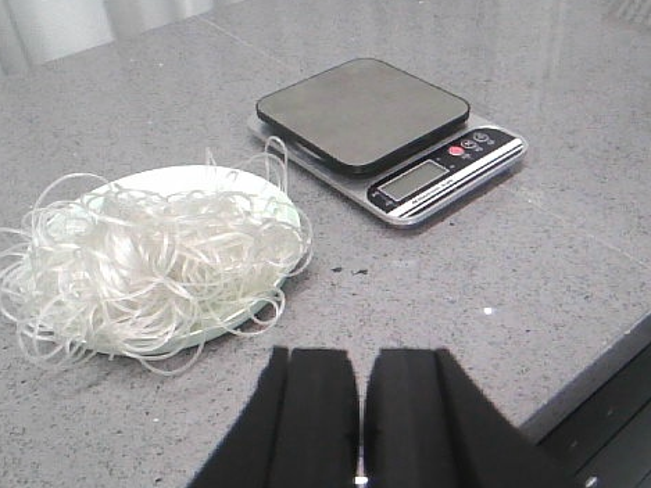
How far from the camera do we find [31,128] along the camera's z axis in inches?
25.44

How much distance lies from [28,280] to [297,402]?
0.36m

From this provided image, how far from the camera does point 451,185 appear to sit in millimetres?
490

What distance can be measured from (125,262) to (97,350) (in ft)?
0.17

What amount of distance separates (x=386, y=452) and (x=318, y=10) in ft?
2.61

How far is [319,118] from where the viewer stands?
0.55m

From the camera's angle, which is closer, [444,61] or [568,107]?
[568,107]

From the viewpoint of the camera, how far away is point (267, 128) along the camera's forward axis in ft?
1.86

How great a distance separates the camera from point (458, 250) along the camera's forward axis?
18.36 inches

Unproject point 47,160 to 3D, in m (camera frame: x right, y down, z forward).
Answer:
(-0.237, -0.072, 0.600)

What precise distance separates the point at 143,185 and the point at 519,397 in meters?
0.32

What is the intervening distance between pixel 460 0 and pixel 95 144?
0.46 meters

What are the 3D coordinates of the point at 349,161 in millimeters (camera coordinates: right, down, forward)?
(17, -60, 495)

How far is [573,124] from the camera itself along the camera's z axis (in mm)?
581

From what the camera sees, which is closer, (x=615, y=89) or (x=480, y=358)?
(x=480, y=358)

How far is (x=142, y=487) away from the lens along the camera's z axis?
13.81 inches

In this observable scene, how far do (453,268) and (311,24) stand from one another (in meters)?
0.44

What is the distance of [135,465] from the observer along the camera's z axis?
0.36 metres

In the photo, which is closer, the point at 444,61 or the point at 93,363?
the point at 93,363

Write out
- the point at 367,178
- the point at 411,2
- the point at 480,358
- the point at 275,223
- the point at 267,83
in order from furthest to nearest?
the point at 411,2 → the point at 267,83 → the point at 367,178 → the point at 275,223 → the point at 480,358

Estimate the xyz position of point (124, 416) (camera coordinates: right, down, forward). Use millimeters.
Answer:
(-110, 95, 385)

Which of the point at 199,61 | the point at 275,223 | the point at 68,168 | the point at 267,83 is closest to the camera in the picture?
the point at 275,223

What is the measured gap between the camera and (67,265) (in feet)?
1.29
